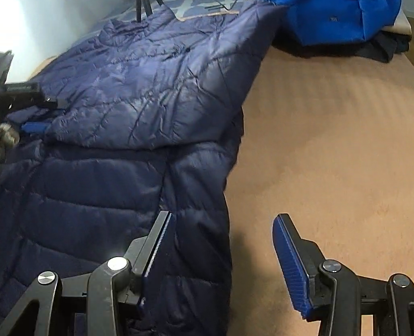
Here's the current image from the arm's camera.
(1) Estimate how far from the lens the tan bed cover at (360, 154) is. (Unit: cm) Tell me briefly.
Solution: The camera is 22.3 centimetres from the tan bed cover at (360, 154).
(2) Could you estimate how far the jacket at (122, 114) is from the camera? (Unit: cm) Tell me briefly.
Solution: 30.6 centimetres, roughly.
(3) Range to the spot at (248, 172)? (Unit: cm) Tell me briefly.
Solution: I'd say 24.4 centimetres.
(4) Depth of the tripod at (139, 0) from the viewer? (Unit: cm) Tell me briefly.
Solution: About 53.8 centimetres from the camera.
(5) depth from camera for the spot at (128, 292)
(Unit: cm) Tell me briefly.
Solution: 7.1 centimetres, roughly.
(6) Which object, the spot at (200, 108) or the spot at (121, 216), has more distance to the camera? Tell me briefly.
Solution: Farther: the spot at (200, 108)
